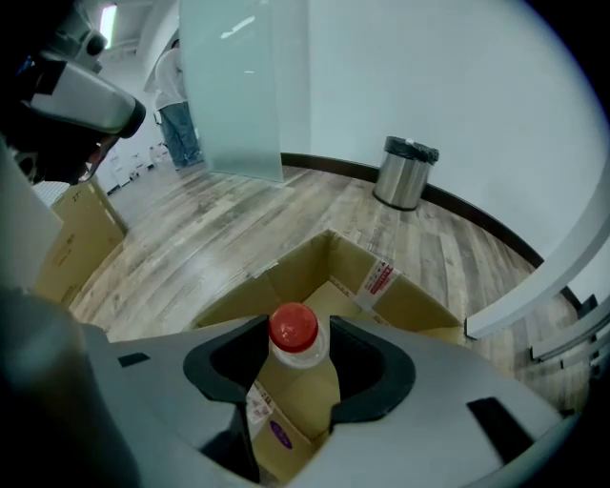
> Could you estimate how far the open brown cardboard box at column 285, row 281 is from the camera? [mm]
About 251 mm.
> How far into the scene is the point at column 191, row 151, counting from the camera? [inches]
52.3 in, roughly.
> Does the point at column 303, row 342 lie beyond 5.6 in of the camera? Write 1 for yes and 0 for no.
0
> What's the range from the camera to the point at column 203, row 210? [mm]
The point at column 203, row 210 sits about 630 mm away.
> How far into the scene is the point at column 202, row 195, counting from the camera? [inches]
Roughly 29.2 in.
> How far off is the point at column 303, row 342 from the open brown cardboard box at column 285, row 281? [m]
About 0.172 m, straight-line.
